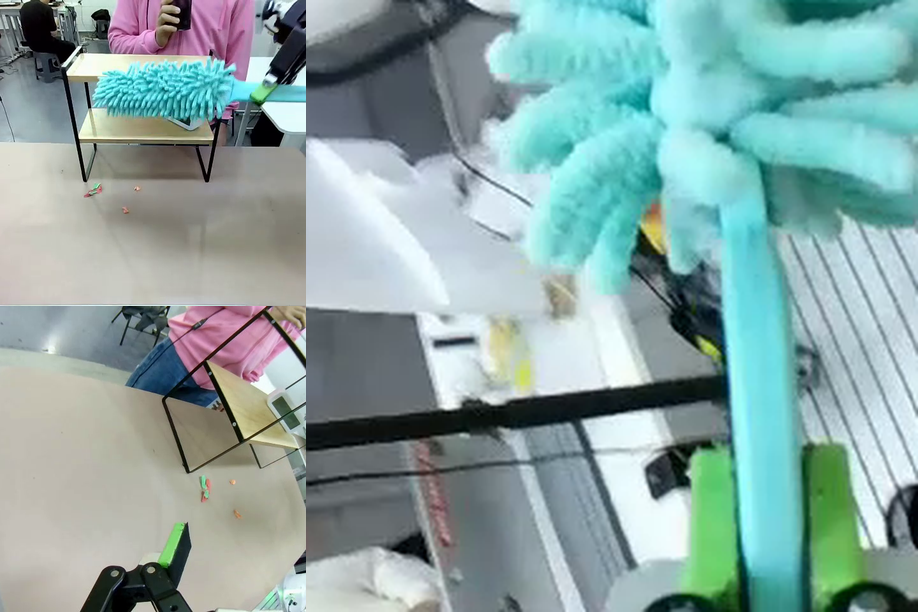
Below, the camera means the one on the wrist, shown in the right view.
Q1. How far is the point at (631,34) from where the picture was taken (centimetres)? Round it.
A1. 13 cm, roughly.

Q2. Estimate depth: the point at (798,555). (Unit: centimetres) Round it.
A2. The camera is 12 cm from the point at (798,555).

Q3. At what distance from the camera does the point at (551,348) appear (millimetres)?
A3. It's about 1118 mm away.

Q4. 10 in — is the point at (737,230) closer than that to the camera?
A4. yes

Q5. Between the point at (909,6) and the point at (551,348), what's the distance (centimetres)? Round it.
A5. The distance is about 101 cm.

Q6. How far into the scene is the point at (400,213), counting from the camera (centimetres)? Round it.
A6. The point at (400,213) sits about 99 cm away.

